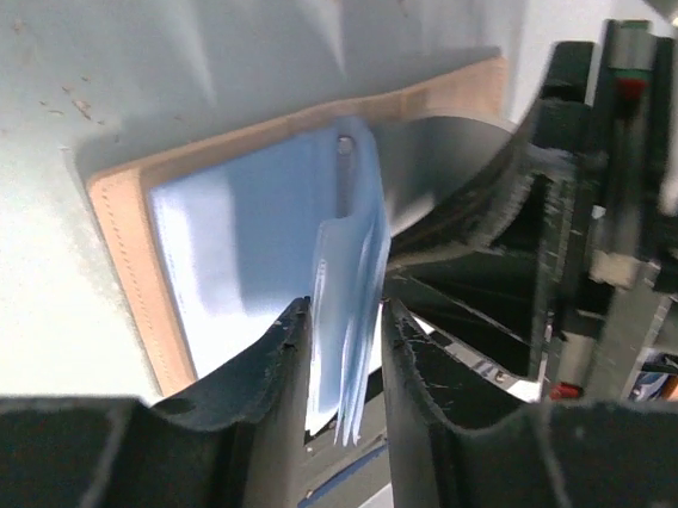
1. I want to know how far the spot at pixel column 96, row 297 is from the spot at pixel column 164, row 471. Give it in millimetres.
Approx. 127 millimetres.
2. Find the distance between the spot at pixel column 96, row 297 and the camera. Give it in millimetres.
Approx. 155 millimetres.
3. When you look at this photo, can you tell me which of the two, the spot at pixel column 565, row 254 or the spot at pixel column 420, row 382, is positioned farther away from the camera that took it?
The spot at pixel column 565, row 254.
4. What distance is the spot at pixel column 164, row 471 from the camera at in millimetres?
Approx. 42 millimetres.
